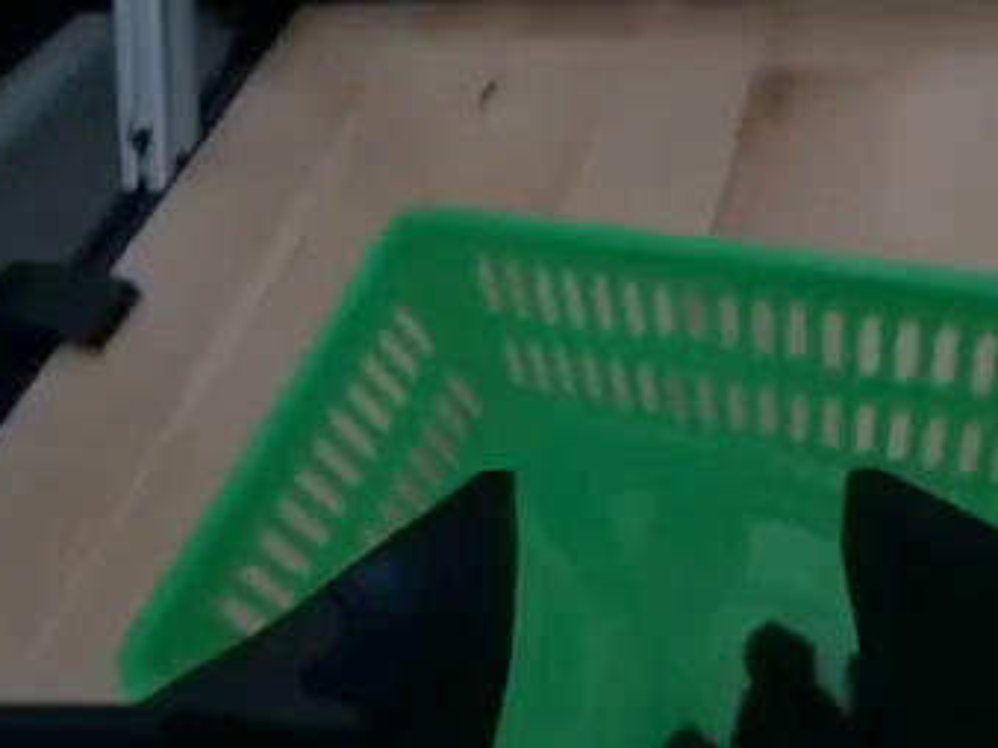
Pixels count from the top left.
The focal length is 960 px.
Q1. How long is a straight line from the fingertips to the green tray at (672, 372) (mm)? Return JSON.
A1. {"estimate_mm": 101}

